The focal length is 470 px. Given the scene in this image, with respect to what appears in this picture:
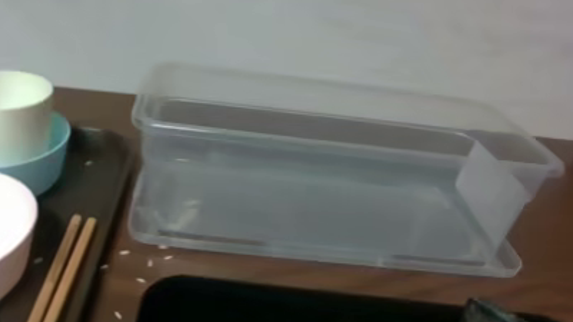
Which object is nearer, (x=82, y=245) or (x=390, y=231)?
(x=82, y=245)

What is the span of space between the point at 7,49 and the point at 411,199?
502 millimetres

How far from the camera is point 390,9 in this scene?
0.582m

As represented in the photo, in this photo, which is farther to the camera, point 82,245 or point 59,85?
point 59,85

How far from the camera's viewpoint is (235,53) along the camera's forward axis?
0.584 meters

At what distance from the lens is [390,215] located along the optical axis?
377 mm

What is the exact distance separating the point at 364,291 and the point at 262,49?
34.2 cm

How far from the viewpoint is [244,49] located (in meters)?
0.582

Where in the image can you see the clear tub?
[343,183]

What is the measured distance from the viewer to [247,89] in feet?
1.414

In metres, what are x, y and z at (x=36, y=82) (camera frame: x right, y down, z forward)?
(-0.208, -0.066, 0.363)

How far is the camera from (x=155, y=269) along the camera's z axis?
0.326m

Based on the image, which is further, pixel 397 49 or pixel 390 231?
pixel 397 49

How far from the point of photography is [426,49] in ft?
2.020

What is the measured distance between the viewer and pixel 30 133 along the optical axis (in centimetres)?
33.3

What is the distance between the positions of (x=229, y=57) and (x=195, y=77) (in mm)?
179

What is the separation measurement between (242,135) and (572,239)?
35.7 centimetres

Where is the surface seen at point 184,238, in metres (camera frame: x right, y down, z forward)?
(-0.081, 0.061, 0.357)
